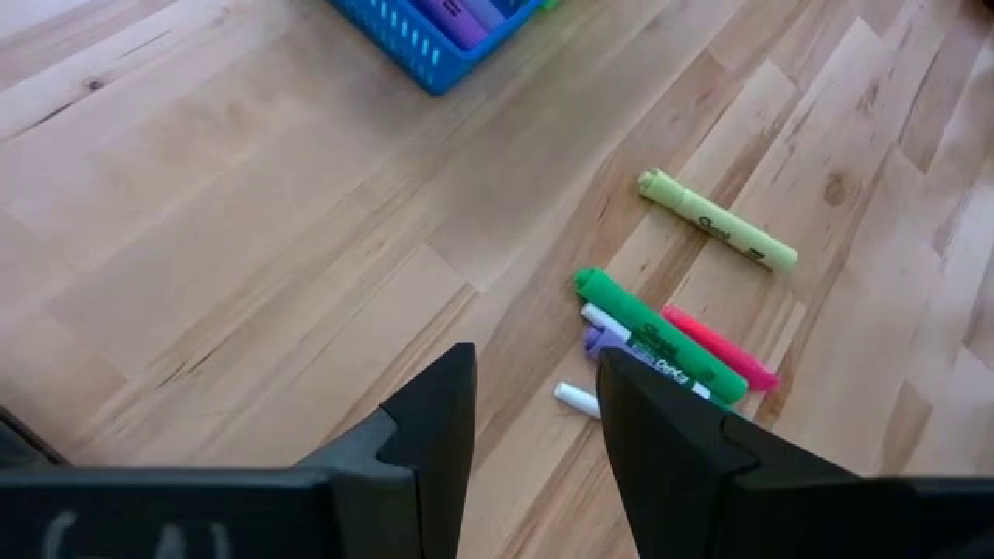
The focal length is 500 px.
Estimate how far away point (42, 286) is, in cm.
21.1
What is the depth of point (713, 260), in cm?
33.6
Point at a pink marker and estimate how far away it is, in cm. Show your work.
Location: (740, 362)
Edge pixels: (670, 306), (771, 389)
Size in the image = √((771 − 670)² + (389 − 306)²) = 131 px
Actual size ≈ 8.4 cm
Depth = focal length × actual size / size in the image = 500 × 8.4 / 131 = 32.1 cm
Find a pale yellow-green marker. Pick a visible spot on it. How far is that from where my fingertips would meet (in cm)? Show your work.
Where the fingertips would meet: pixel (547, 371), depth ≈ 11.0 cm
Pale yellow-green marker: pixel (660, 188), depth ≈ 32.1 cm
Forward = object depth − fingertip depth = 32.1 − 11.0 = 21.1 cm
Right of the fingertips ≈ 9.2 cm
Down from the fingertips ≈ -8.0 cm
Distance = √(forward² + right² + down²) = √(21.1² + 9.2² + (-8.0)²) = 24.4 cm
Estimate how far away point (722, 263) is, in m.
0.337
